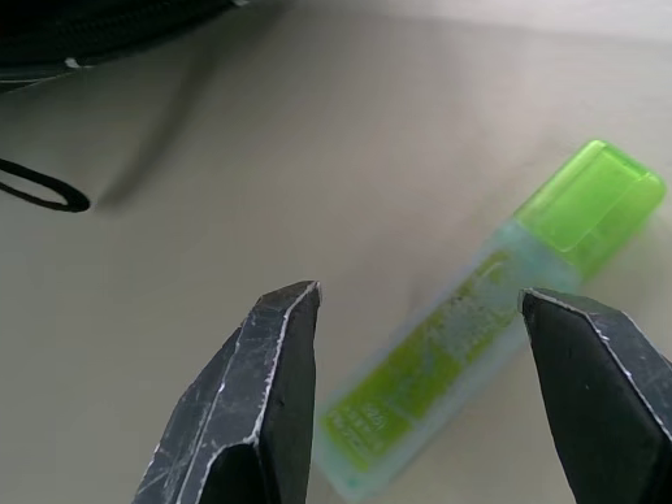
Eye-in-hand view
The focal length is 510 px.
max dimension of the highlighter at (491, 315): 11 cm
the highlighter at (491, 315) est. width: 2 cm
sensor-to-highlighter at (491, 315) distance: 13 cm
